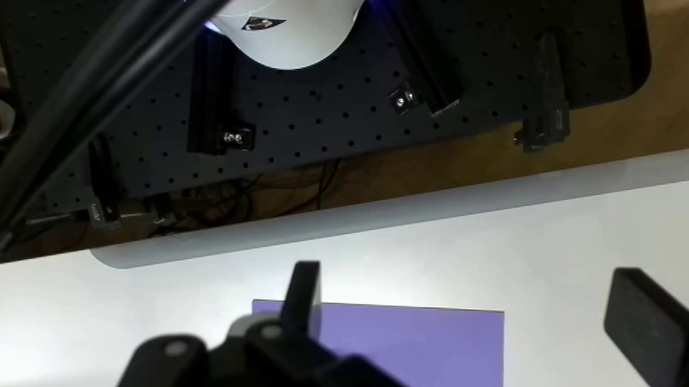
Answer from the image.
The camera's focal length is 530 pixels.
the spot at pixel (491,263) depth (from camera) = 0.637 meters.
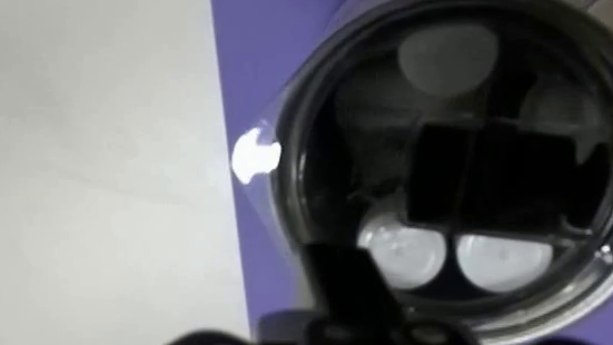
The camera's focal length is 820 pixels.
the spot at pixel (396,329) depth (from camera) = 0.132 meters.
